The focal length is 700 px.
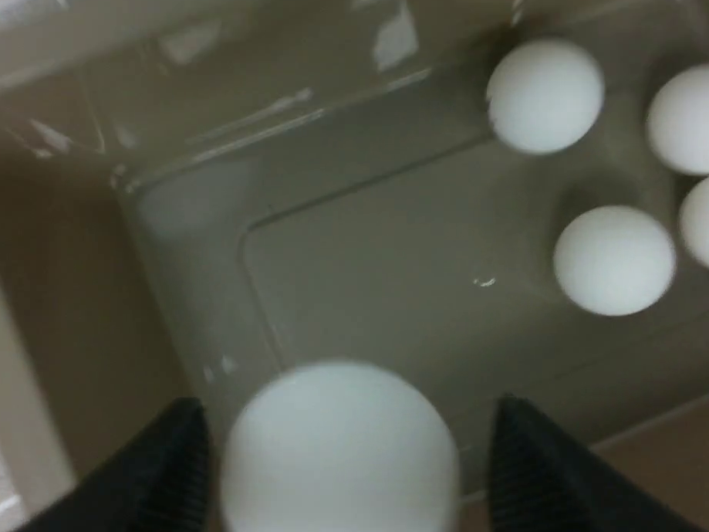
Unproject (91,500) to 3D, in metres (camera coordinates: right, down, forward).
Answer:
(-0.031, 0.028, 0.081)

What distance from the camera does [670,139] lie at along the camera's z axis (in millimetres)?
270

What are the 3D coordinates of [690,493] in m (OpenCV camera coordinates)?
(0.115, 0.078, 0.242)

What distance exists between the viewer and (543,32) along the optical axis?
0.912 ft

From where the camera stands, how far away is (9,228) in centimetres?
18.2

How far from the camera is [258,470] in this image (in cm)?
10.3

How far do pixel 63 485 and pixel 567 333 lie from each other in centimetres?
19.3

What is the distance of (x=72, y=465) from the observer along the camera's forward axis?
172mm

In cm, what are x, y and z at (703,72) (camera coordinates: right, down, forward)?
(13.1, -7.2, 26.8)

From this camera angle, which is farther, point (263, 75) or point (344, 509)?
point (263, 75)

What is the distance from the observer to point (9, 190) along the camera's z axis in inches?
7.35

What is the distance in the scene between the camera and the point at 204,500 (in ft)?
0.366

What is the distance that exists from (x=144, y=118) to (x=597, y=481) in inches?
7.12

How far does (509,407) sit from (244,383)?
0.172 m

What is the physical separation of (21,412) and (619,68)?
0.247 metres

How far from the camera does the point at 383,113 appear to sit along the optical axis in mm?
266

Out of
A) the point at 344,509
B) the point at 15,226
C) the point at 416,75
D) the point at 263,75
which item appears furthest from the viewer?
the point at 416,75

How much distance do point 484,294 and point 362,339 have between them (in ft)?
0.167

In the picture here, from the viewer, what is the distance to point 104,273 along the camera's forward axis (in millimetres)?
227

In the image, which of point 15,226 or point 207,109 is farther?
point 207,109

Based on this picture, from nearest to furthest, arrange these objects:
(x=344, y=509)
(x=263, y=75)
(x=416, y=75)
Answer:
(x=344, y=509) → (x=263, y=75) → (x=416, y=75)

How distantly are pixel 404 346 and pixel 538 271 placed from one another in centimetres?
6.1
